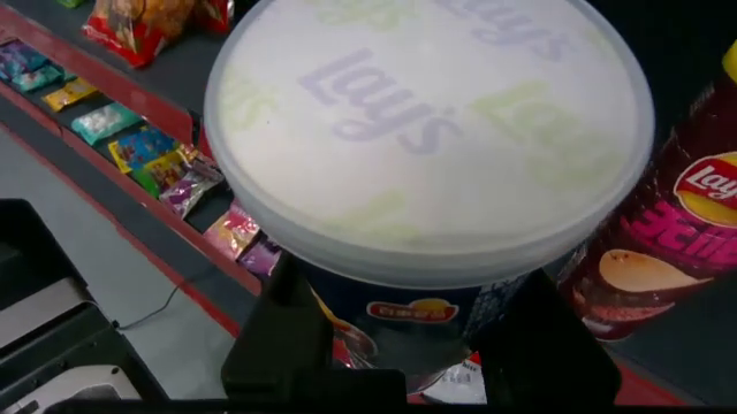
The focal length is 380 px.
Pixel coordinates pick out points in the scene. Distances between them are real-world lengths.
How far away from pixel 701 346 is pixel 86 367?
575mm

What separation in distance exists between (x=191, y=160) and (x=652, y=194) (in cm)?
100.1

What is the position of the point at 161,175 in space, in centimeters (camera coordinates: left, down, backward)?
(51.2, -8.3, -94.9)

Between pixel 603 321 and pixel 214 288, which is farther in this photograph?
pixel 214 288

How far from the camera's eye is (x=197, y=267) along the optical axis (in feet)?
4.057

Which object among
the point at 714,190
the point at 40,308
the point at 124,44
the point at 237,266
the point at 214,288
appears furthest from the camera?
the point at 214,288

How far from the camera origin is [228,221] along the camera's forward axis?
85.9 cm

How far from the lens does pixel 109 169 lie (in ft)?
3.234

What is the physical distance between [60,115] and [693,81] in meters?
1.402

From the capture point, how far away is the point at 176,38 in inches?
23.56

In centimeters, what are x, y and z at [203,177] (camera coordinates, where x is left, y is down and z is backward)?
(40.1, -7.6, -93.3)

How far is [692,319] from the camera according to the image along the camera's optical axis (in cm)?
29.0

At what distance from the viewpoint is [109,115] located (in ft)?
3.407

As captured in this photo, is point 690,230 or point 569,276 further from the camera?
point 569,276

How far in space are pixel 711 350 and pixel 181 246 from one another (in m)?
1.334

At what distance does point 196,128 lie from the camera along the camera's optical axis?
0.469 m

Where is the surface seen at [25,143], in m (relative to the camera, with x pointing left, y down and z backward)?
(1.349, -0.261, -1.504)

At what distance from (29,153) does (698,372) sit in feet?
6.896

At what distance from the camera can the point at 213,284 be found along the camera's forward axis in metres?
1.204

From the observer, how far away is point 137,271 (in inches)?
51.44

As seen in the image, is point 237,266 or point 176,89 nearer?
point 176,89

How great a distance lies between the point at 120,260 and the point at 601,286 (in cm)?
149.9

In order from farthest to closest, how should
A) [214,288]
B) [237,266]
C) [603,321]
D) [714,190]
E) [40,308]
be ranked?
[214,288] → [237,266] → [40,308] → [603,321] → [714,190]
